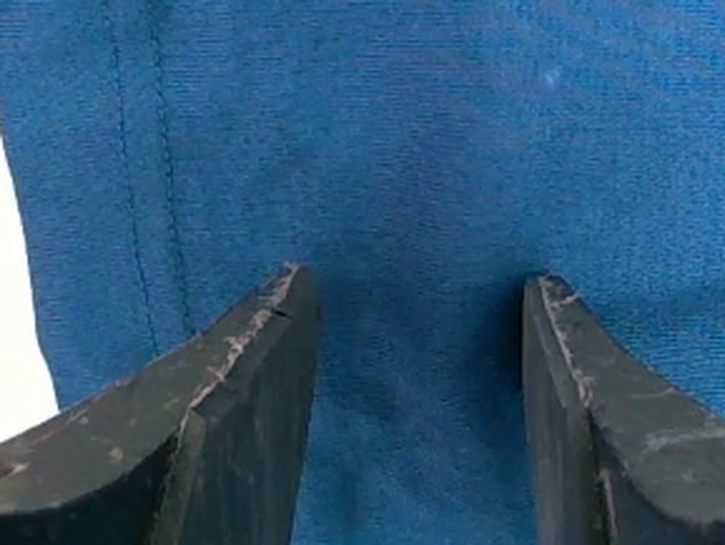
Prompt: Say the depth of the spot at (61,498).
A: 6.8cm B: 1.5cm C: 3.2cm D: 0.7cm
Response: A

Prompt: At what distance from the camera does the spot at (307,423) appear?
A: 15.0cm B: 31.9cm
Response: A

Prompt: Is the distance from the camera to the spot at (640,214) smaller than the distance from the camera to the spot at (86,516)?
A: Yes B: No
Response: B

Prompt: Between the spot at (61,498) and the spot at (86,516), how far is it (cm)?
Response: 0.3cm

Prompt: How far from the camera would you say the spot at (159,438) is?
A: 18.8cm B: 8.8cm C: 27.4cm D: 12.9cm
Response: B

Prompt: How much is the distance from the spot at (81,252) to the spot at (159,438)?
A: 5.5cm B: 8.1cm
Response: B

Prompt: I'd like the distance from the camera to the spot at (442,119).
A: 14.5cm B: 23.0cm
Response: A

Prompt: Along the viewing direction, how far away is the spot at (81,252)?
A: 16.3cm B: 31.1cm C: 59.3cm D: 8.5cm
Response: A

